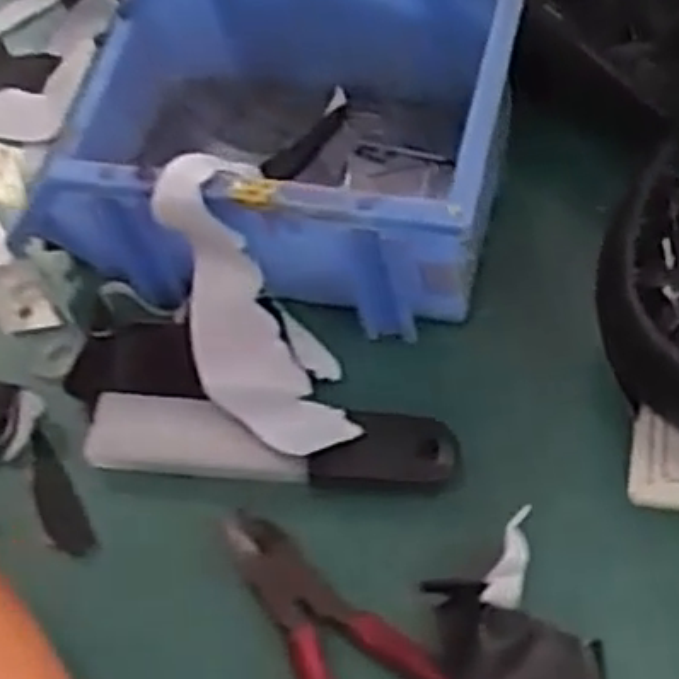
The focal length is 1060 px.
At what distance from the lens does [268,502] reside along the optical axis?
14.30 inches

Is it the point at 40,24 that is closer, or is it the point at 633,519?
the point at 633,519

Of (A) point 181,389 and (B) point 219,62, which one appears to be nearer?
(A) point 181,389

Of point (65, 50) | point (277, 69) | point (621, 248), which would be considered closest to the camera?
point (621, 248)

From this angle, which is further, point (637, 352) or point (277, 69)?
point (277, 69)

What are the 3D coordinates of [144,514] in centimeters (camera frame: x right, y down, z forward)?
(-6.7, 6.1, 37.5)

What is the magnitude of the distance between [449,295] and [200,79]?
15.8cm

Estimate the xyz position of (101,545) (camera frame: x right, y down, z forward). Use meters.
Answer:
(-0.081, 0.071, 0.374)

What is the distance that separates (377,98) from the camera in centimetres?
43.6

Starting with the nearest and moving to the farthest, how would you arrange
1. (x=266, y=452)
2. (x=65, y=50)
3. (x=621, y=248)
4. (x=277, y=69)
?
(x=621, y=248) → (x=266, y=452) → (x=277, y=69) → (x=65, y=50)

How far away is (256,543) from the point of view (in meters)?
0.35

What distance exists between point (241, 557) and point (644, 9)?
249mm

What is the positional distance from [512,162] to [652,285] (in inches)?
4.76

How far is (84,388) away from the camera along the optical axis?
393mm

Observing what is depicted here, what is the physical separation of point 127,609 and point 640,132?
0.826 feet

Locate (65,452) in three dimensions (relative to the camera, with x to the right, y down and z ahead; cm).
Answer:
(-9.8, 4.1, 39.3)

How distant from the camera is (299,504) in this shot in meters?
0.36

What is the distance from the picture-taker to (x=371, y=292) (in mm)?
371

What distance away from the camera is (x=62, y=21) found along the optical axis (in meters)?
0.50

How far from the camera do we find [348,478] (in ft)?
1.18

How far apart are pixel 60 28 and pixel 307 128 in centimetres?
13.6

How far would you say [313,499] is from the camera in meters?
0.36

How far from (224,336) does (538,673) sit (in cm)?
15.8
